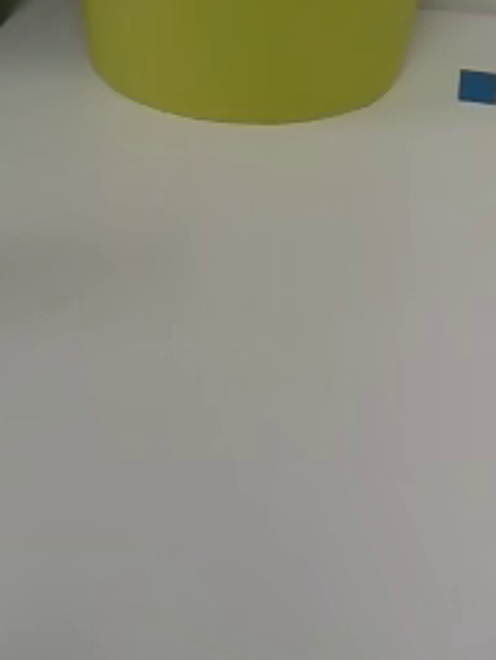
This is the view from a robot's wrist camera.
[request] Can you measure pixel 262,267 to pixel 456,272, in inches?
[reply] 2.8 inches
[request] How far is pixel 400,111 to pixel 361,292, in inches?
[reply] 6.0 inches
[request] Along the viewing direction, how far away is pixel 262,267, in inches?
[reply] 14.1 inches
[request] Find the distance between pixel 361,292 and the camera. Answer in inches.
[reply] 13.7 inches
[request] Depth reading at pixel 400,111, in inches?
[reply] 18.4 inches
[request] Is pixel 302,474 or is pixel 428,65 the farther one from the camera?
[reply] pixel 428,65
